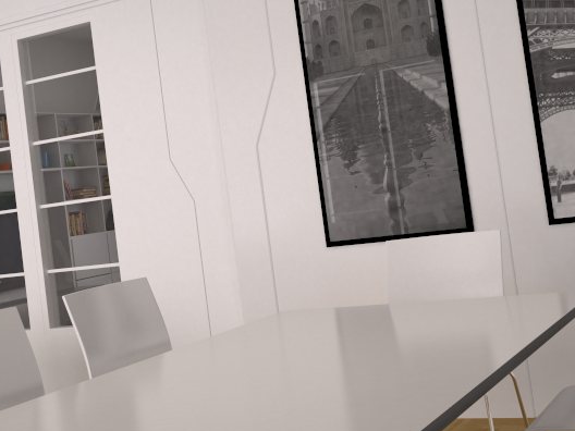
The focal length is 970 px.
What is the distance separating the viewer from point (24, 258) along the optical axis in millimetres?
6182

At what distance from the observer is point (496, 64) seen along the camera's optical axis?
4504 mm

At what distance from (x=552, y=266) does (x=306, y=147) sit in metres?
1.37

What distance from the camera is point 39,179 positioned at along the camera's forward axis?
20.1ft

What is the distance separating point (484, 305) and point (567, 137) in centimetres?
143

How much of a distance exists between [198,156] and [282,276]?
0.90 meters

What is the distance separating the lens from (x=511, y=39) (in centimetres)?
446

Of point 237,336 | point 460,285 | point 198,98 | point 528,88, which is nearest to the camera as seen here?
point 237,336

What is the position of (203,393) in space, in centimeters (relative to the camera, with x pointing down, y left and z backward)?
(43, 20, -237)

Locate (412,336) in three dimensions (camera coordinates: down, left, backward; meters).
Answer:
(0.34, -0.36, -2.79)

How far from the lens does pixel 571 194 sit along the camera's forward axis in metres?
4.38

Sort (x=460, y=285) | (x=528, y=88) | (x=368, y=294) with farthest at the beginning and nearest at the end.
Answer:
1. (x=368, y=294)
2. (x=528, y=88)
3. (x=460, y=285)

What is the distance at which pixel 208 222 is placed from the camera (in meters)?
5.51

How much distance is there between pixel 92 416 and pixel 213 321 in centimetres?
328

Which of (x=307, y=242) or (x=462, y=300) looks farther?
(x=307, y=242)

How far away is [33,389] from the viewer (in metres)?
3.08

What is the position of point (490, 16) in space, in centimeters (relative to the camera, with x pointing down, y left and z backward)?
(-94, -96, -450)

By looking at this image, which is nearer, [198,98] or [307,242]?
[307,242]

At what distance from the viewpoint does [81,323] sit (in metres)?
3.36

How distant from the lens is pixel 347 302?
16.3 ft

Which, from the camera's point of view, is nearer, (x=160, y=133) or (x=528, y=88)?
(x=528, y=88)

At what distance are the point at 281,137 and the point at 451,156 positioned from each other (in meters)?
0.94

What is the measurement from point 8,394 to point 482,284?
1.76m
